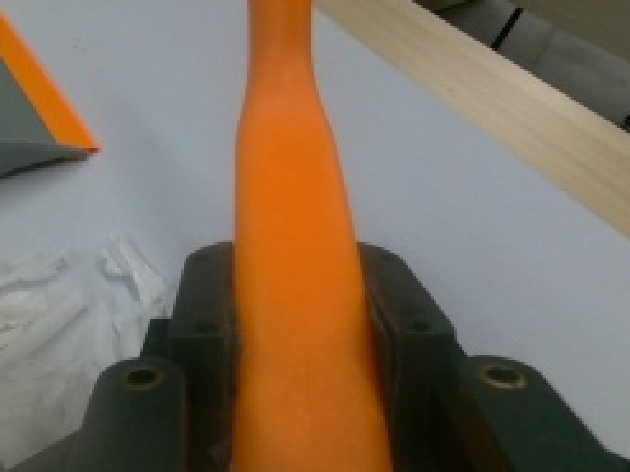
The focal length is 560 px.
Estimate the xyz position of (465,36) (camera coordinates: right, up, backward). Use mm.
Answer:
(93, 125, -369)

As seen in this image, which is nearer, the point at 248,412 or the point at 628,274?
the point at 248,412

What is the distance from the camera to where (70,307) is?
16.9cm

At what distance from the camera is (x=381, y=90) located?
0.914ft

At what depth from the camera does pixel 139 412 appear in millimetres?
61

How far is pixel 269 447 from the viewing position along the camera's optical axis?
0.238 ft

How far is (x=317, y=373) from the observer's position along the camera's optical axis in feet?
0.26

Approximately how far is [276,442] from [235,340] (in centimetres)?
1.6

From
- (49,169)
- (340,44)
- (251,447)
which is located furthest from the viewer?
(340,44)

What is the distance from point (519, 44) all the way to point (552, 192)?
64.18 inches

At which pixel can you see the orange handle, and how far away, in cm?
[302, 335], 8.0 cm

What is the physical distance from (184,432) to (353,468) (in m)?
0.02

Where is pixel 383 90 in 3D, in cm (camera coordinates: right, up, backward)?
(3.2, 7.0, -27.9)

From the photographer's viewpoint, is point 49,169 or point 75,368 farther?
point 49,169

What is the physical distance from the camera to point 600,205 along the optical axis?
27.5cm

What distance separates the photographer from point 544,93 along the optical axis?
1.100 feet

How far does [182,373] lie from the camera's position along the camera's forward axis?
2.71 inches

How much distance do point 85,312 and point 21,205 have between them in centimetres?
5.7
